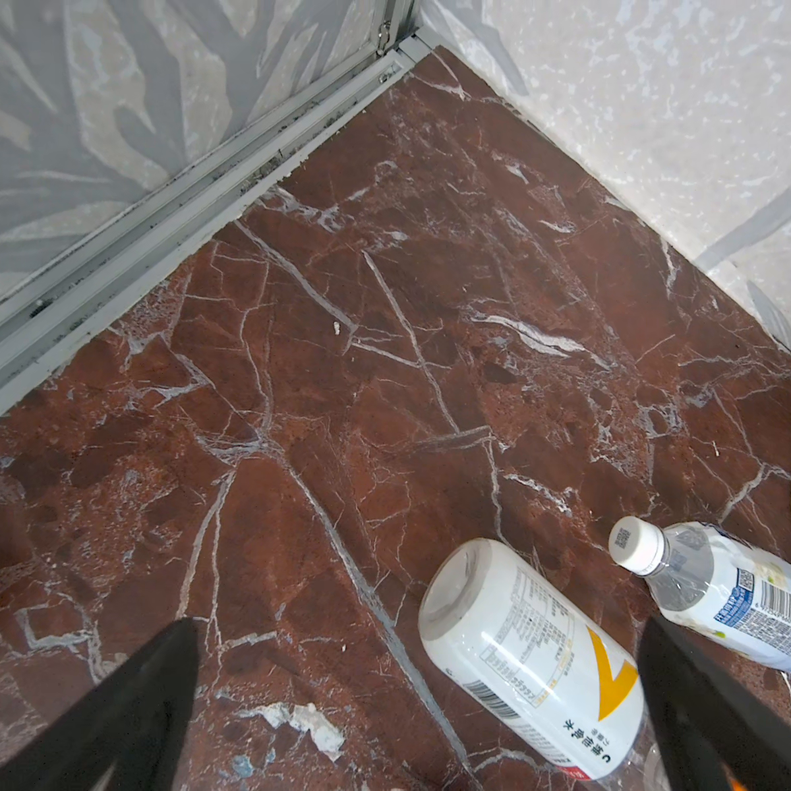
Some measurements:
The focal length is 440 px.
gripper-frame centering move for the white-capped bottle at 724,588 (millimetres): right 184, then down 126
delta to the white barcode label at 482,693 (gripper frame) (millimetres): right 33, then down 127, then forward 68
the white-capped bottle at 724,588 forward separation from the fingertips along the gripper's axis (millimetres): 122
